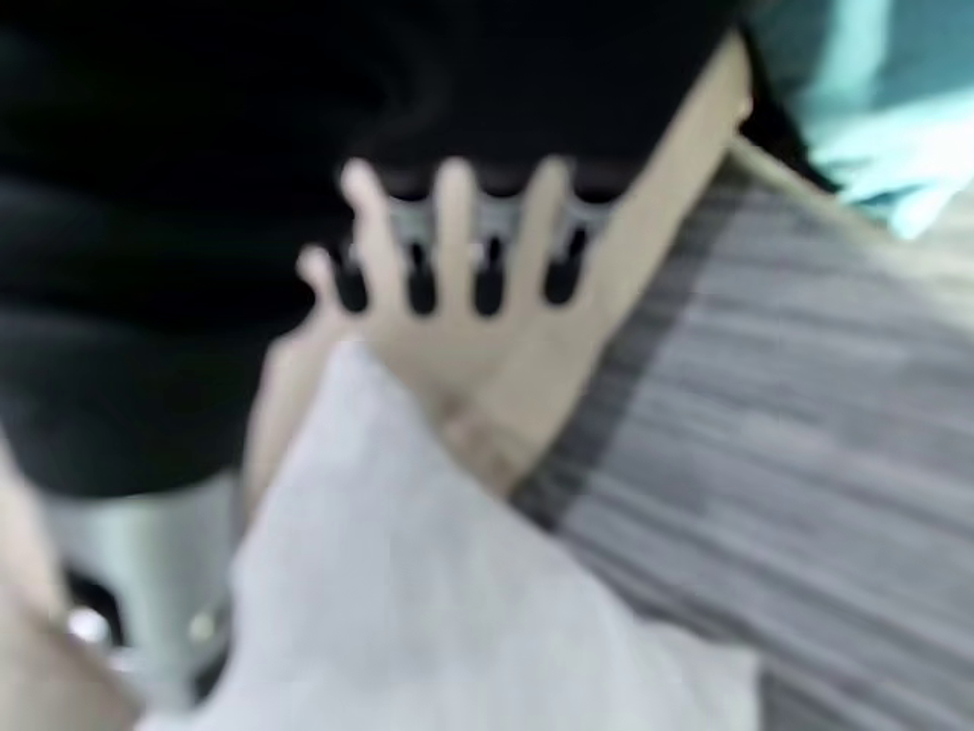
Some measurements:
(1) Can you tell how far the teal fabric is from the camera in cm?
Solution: Maybe 47.1 centimeters.
